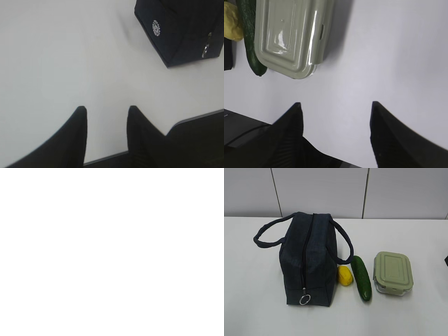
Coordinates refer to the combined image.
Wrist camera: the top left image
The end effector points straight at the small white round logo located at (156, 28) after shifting 114mm to the right and 12mm up.
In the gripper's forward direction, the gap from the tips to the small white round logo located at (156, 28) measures 323mm.
